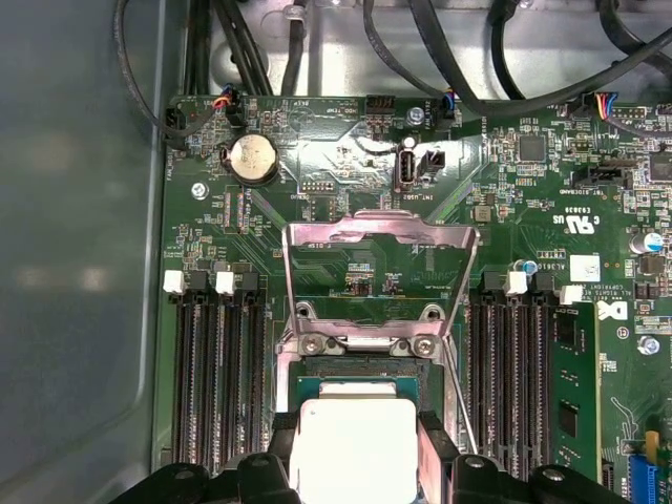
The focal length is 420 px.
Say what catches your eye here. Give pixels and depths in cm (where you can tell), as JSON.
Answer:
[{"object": "motherboard", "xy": [336, 169], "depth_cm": 18.3}, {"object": "load plate", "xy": [378, 230]}]

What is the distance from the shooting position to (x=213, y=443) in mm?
173

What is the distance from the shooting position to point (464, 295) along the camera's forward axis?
17.8cm

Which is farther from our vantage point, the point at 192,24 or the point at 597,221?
the point at 192,24

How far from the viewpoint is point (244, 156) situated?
7.00 inches

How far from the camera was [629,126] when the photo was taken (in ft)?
0.550

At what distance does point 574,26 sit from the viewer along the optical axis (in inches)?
7.93

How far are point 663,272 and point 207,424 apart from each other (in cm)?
20.6

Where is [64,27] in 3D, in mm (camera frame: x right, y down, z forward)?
(-79, -67, 120)

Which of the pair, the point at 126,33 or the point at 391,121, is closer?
the point at 126,33

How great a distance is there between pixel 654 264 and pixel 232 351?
0.184 metres

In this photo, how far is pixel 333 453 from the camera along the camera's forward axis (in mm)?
146

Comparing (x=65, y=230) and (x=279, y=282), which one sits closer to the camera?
(x=65, y=230)

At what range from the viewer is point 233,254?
181 mm

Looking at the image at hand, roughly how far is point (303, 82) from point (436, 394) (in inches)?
6.11

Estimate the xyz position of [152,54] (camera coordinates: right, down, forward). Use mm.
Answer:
(-77, -86, 175)

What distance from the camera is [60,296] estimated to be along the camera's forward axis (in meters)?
0.121

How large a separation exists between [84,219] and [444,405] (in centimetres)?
15.2
